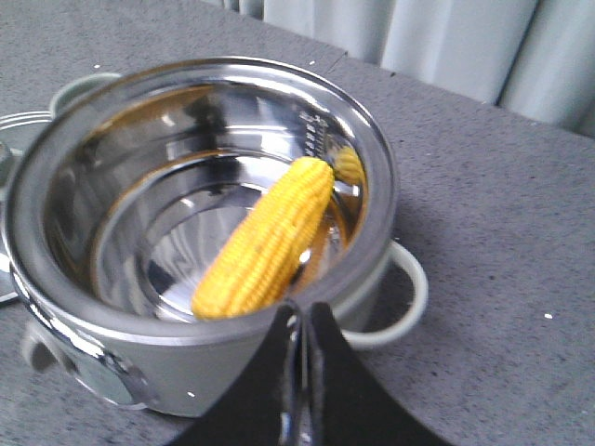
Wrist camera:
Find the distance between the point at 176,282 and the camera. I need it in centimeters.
It's about 36.1 centimeters away.
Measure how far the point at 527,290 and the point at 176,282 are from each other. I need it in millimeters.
About 293 millimeters apart.
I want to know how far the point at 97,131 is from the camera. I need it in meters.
About 0.328 meters from the camera.
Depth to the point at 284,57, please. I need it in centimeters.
That's 59.6 centimeters.
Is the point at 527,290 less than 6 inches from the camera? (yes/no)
No
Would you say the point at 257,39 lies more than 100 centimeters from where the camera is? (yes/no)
No
